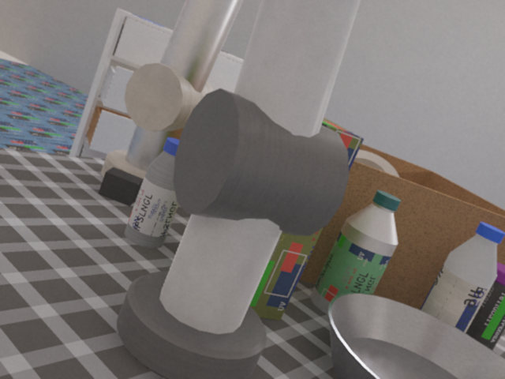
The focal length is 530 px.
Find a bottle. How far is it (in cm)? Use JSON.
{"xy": [359, 252], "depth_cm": 60.0}
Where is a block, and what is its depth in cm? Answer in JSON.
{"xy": [121, 186], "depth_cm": 68.9}
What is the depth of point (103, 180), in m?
0.688
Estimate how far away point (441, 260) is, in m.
0.736
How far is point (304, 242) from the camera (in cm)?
52.7
